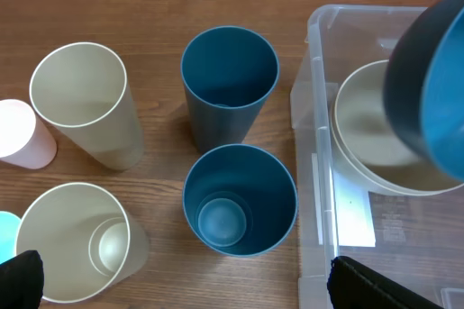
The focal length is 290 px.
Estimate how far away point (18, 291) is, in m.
0.081
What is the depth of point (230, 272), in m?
0.368
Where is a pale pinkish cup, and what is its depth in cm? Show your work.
Location: (12, 138)
Edges: (7, 162), (25, 103)
Apparent size = sqrt((25 - 7)^2 + (162 - 103)^2) = 62 px
Actual size ≈ 7.6 cm
Distance = focal length * actual size / apparent size = 290 * 7.6 / 62 = 35.5 cm
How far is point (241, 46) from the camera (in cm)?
29.5
